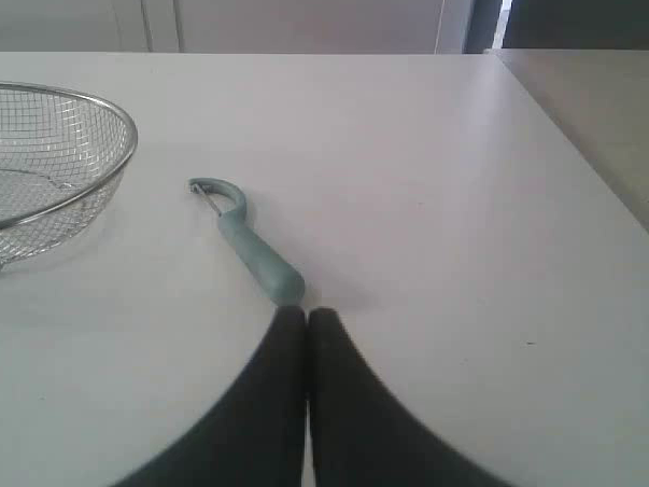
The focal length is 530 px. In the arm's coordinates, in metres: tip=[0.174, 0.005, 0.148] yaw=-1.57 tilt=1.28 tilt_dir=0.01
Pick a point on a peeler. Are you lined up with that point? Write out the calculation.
Peeler: pixel (251, 245)
Going straight down, the gripper lands: below the picture
Error right in the picture ≈ -0.036 m
Error up in the picture ≈ 0.198 m
Picture right, in the arm's axes = (cos(yaw), sin(yaw)) = (cos(-1.57), sin(-1.57)) = (0.001, -1.000)
Picture up, in the arm's axes = (-sin(yaw), cos(yaw)) = (1.000, 0.001)
Move = error right × picture right + error up × picture up = -0.036 × (0.001, -1.000) + 0.198 × (1.000, 0.001) = (0.198, 0.036) m
Goal = tip + move = (0.174, 0.005) + (0.198, 0.036) = (0.372, 0.041) m
Length of the move = √(0.198² + 0.036²) = 0.201 m
Lined up (within 0.02 m)? 0.201 ≥ 0.02, so no
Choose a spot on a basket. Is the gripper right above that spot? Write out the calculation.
Basket: pixel (122, 164)
Going straight down, the gripper lands: below the picture
Error right in the picture ≈ -0.118 m
Error up in the picture ≈ 0.217 m
Picture right, in the arm's axes = (cos(yaw), sin(yaw)) = (cos(-1.57), sin(-1.57)) = (0.001, -1.000)
Picture up, in the arm's axes = (-sin(yaw), cos(yaw)) = (1.000, 0.001)
Move = error right × picture right + error up × picture up = -0.118 × (0.001, -1.000) + 0.217 × (1.000, 0.001) = (0.217, 0.118) m
Goal = tip + move = (0.174, 0.005) + (0.217, 0.118) = (0.391, 0.123) m
Length of the move = √(0.217² + 0.118²) = 0.247 m
Lined up (within 0.02 m)? 0.247 ≥ 0.02, so no
